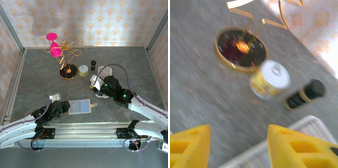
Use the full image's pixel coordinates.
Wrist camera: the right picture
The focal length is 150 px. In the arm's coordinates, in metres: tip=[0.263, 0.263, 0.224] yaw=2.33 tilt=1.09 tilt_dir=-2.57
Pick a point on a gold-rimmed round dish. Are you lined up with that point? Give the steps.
Gold-rimmed round dish: pixel (241, 49)
Where the gripper would land if lowered straight down: (199, 160)
Gap right in the picture ~ 0.070 m
Gap up in the picture ~ 0.267 m
Picture right, in the arm's axes = (cos(yaw), sin(yaw)) = (cos(2.33), sin(2.33)) = (-0.688, 0.725)
Picture up, in the arm's axes = (-sin(yaw), cos(yaw)) = (-0.725, -0.688)
Move = gap right * picture right + gap up * picture up = 0.070 * (-0.688, 0.725) + 0.267 * (-0.725, -0.688) = (-0.242, -0.133) m
Target = tip + move = (0.263, 0.263) + (-0.242, -0.133) = (0.021, 0.130) m
Length of the move = sqrt((-0.242)**2 + (-0.133)**2) = 0.276 m
Lined up (within 0.02 m)? 0.276 >= 0.02, so no
